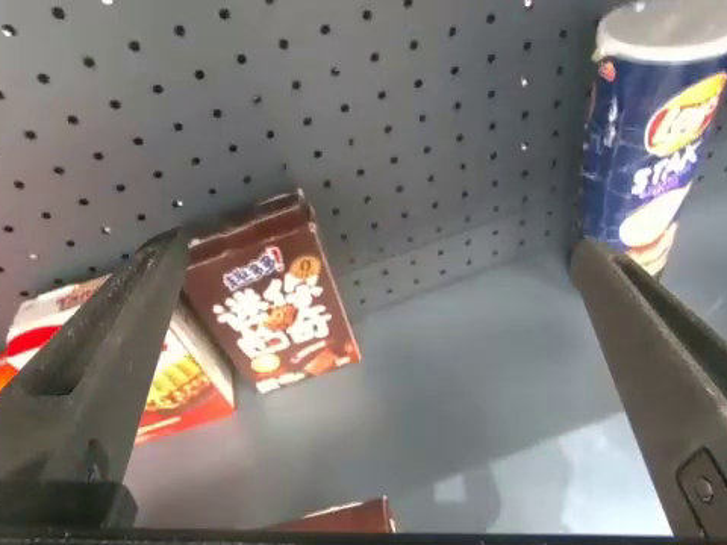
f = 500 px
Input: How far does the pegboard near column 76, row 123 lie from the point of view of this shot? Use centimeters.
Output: 28 cm.
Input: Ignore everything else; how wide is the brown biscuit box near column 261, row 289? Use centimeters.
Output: 9 cm.
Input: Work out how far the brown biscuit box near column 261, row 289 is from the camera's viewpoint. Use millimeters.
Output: 330 mm.
